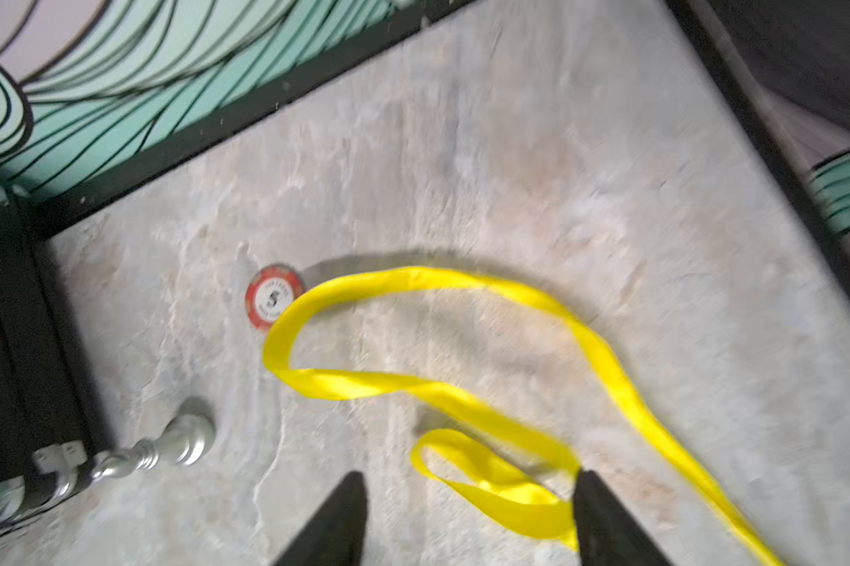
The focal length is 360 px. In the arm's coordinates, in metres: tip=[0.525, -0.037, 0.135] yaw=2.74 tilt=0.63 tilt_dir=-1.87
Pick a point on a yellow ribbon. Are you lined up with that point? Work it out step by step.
Yellow ribbon: pixel (437, 389)
Spot straight below the gripper: (479, 411)
Gap right in the image ~ -0.024 m
Gap up in the image ~ 0.011 m
Image right, in the arm's axes = (cos(yaw), sin(yaw)) = (cos(2.74), sin(2.74)) = (-0.920, 0.391)
Image up, in the arm's axes = (-sin(yaw), cos(yaw)) = (-0.391, -0.920)
Move = gap right * image right + gap up * image up = -0.024 * (-0.920, 0.391) + 0.011 * (-0.391, -0.920) = (0.018, -0.020) m
Target = tip + move = (0.525, -0.037) + (0.018, -0.020) = (0.543, -0.057) m
Distance to move = sqrt(0.018**2 + (-0.020)**2) = 0.027 m
Lined up (within 0.02 m)? 0.027 >= 0.02, so no
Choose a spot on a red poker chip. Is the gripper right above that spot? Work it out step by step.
Red poker chip: pixel (273, 298)
Spot straight below the gripper: (479, 411)
Gap right in the image ~ -0.137 m
Gap up in the image ~ 0.064 m
Image right, in the arm's axes = (cos(yaw), sin(yaw)) = (cos(2.74), sin(2.74)) = (-0.920, 0.391)
Image up, in the arm's axes = (-sin(yaw), cos(yaw)) = (-0.391, -0.920)
Move = gap right * image right + gap up * image up = -0.137 * (-0.920, 0.391) + 0.064 * (-0.391, -0.920) = (0.101, -0.112) m
Target = tip + move = (0.525, -0.037) + (0.101, -0.112) = (0.626, -0.149) m
Distance to move = sqrt(0.101**2 + (-0.112)**2) = 0.151 m
Lined up (within 0.02 m)? 0.151 >= 0.02, so no
